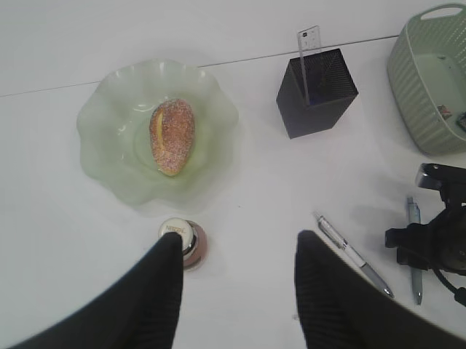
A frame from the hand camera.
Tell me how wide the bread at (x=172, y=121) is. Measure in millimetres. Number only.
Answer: 59
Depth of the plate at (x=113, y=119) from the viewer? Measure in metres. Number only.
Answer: 0.530
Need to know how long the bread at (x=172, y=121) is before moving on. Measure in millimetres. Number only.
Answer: 107
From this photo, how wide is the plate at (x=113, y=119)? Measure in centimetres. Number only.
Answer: 21.0
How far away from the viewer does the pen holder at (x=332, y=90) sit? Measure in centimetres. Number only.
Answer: 52.7
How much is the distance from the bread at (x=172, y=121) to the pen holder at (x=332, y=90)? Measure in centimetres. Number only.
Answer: 23.7
